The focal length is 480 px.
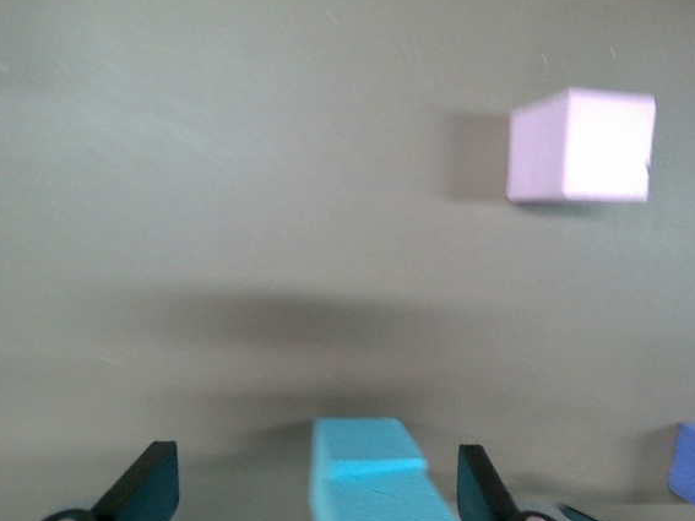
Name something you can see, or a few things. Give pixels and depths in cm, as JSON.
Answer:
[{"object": "blue blocks", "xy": [376, 489], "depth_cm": 25.4}]

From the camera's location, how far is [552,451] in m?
0.369

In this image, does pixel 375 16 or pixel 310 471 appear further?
pixel 310 471

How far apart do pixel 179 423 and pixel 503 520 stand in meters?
0.250

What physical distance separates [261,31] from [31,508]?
1.086 feet

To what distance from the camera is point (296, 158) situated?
1.000 feet

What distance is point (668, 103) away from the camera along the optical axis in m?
0.356

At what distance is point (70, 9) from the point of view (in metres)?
0.270

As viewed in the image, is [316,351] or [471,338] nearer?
[316,351]

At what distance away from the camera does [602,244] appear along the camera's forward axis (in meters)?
0.357

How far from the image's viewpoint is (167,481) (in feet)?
0.461

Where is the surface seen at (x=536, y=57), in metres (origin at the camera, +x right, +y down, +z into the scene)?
(0.130, -0.141, 0.330)

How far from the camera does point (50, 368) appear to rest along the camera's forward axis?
11.33 inches

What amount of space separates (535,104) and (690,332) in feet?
0.757

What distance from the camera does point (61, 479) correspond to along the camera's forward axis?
296mm

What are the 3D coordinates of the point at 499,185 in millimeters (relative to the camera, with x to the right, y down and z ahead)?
(107, -52, 335)

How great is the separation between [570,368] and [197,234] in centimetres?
29.2
